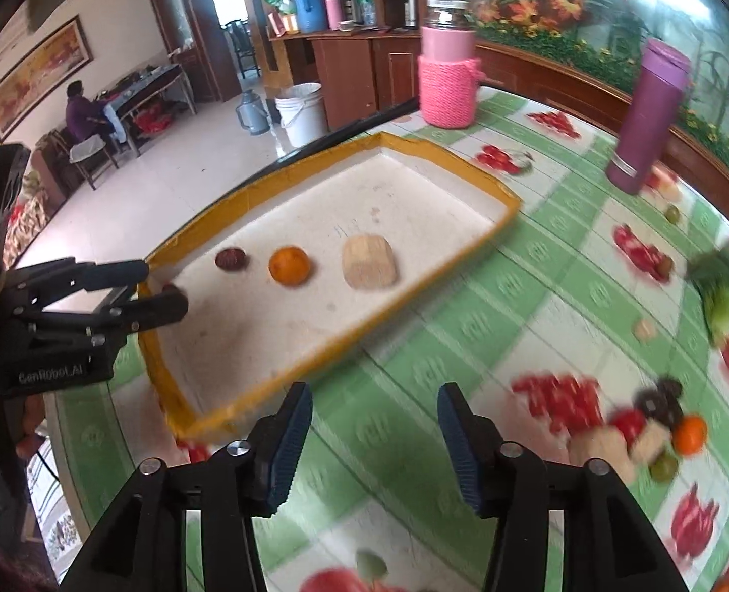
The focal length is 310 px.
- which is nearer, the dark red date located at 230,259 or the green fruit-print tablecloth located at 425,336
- the green fruit-print tablecloth
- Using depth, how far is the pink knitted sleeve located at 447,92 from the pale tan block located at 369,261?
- 27.5 centimetres
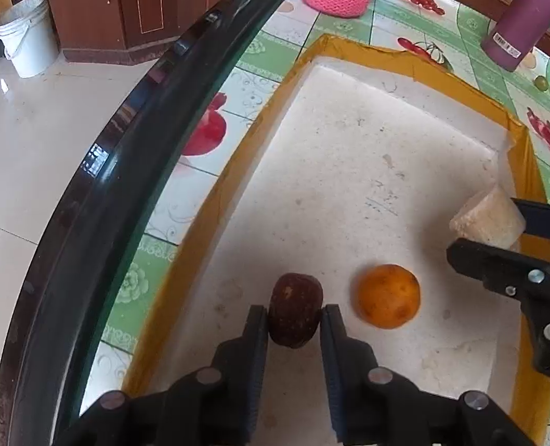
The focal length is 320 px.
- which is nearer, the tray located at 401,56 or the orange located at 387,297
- the orange
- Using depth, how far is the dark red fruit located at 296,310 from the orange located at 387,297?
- 4.8 centimetres
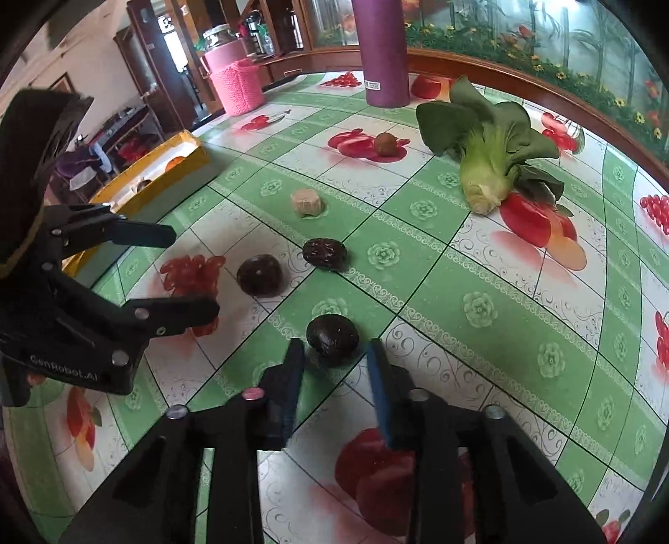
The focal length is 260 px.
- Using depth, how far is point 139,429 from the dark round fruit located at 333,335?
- 15.5 centimetres
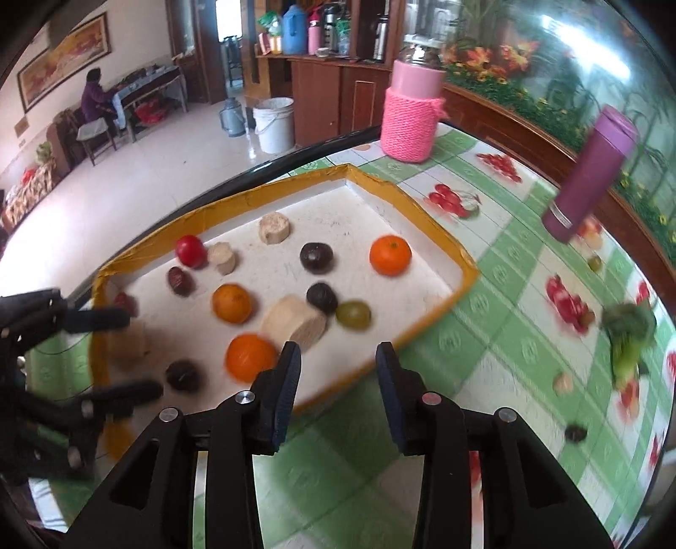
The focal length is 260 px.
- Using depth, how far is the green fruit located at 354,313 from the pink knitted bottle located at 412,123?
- 25.7 centimetres
